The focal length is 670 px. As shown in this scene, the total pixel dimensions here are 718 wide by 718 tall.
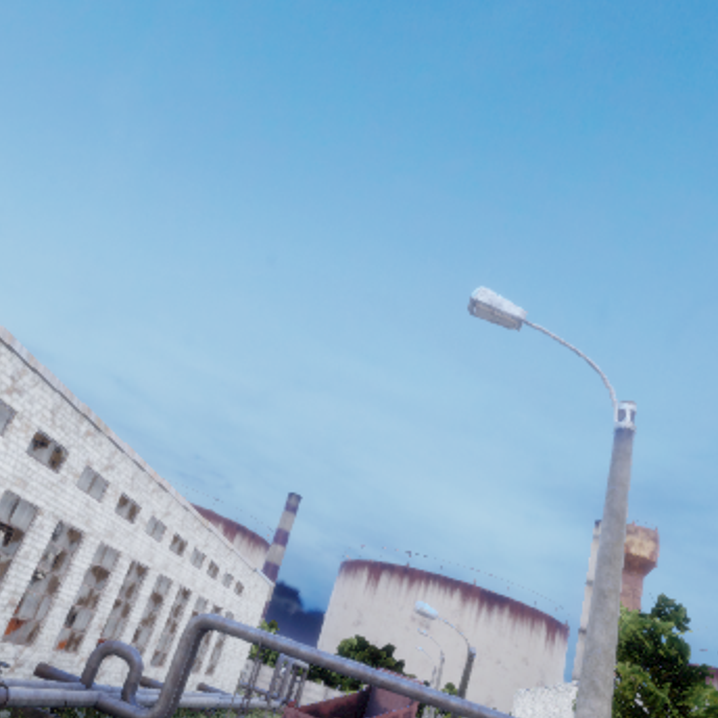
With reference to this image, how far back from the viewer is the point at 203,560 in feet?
158

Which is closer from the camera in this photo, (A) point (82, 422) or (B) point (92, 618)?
(A) point (82, 422)

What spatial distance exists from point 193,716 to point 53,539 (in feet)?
91.0

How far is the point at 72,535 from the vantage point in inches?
1242

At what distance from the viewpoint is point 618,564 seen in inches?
337

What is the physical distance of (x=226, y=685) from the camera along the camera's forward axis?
61743mm

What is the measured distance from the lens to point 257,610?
6700 centimetres

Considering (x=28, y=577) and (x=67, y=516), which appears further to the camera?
(x=67, y=516)

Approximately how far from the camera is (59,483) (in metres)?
27.9

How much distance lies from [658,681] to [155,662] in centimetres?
3491

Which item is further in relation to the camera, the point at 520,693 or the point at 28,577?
the point at 520,693

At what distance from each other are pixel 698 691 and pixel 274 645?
14.7 metres

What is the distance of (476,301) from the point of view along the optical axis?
1031cm

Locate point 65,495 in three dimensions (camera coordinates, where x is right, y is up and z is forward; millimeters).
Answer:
(-12896, -5946, 28555)

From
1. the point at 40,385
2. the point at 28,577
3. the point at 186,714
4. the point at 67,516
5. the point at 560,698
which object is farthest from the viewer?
the point at 186,714

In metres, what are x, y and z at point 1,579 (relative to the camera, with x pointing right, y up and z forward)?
(-14.21, -8.67, 25.77)

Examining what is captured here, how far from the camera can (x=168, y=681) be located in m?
26.4

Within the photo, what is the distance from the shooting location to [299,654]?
87.3ft

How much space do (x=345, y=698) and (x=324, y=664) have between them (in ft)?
34.1

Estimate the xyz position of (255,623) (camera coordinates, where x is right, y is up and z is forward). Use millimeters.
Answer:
(-10650, -26370, 67285)

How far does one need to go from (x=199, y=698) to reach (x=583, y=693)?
37.7m

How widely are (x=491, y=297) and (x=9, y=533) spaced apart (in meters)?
56.2

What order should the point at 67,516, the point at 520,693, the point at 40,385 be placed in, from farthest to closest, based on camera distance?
the point at 520,693 > the point at 67,516 > the point at 40,385
